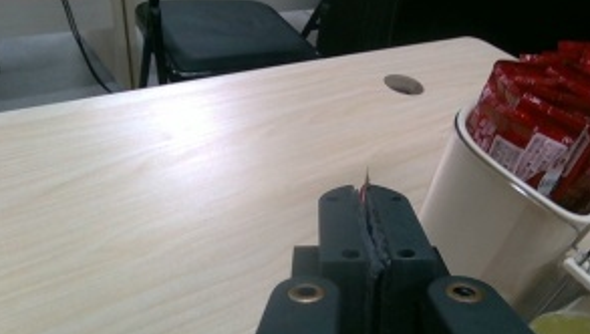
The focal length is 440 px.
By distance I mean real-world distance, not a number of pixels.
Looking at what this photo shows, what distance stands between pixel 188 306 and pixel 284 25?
108.3 centimetres

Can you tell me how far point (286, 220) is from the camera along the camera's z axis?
31.7cm

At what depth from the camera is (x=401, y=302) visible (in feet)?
0.252

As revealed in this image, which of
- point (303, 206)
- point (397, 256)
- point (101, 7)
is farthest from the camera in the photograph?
point (101, 7)

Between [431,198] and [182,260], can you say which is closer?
[431,198]

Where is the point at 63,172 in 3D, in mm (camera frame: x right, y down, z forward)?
(-167, 4, 325)

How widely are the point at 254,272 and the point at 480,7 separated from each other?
1.355 m

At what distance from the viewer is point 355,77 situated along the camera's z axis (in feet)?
1.697

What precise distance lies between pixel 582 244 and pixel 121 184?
0.950 ft

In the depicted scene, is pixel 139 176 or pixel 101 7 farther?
pixel 101 7

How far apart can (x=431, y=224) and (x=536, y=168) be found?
5.4 cm

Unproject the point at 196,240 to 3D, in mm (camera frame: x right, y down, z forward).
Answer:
(-65, 49, 292)

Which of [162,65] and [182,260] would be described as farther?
[162,65]

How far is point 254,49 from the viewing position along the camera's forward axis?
1073 millimetres

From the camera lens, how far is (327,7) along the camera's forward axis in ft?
3.841

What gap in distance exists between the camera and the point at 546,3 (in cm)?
118.9

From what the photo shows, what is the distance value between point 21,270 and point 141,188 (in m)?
0.093

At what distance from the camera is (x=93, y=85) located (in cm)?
158.9

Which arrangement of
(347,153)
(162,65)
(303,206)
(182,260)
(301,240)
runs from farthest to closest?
(162,65)
(347,153)
(303,206)
(301,240)
(182,260)

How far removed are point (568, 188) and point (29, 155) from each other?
0.353m

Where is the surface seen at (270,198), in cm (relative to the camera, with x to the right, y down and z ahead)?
(-1.8, 2.4, 33.4)

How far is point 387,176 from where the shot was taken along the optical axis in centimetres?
37.6

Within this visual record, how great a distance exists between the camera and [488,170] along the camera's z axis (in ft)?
0.550
